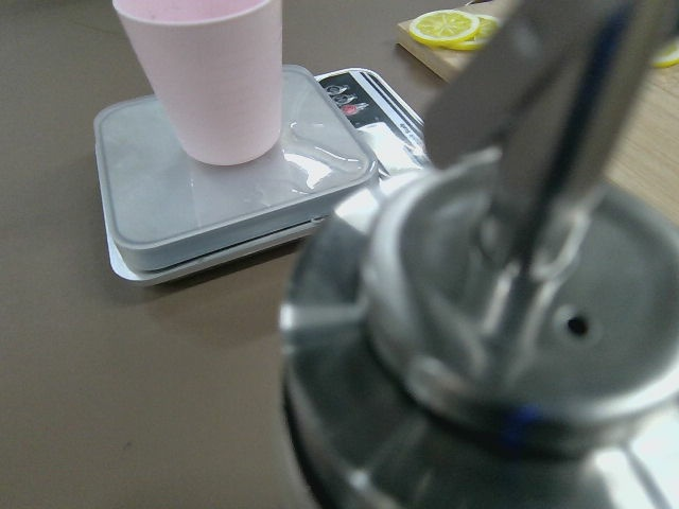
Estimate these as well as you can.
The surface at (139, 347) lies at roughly 242mm from the camera.
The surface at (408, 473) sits 84mm from the camera.
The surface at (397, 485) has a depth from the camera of 83mm.
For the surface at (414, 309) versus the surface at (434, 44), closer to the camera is the surface at (414, 309).
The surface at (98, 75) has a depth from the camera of 426mm.
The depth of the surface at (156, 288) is 266mm.
